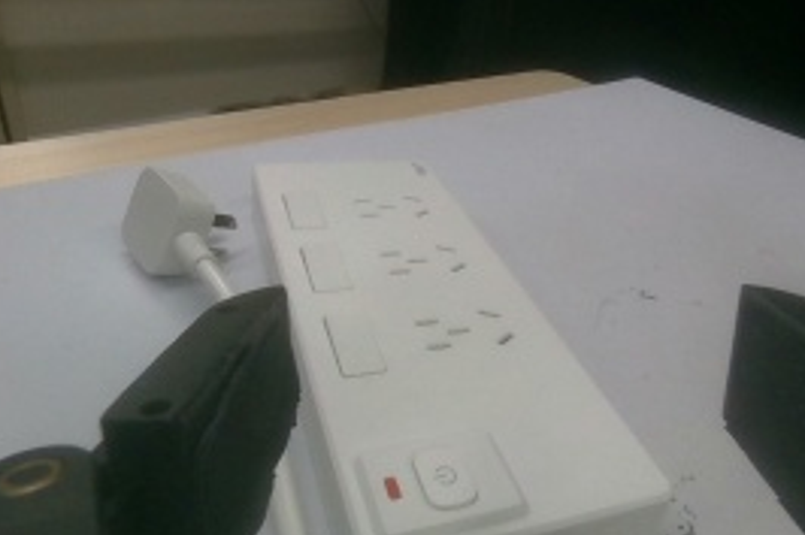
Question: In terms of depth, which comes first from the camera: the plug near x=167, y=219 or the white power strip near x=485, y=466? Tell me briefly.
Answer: The white power strip, by the look of it.

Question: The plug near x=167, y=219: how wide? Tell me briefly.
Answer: Something like 3.8 centimeters.

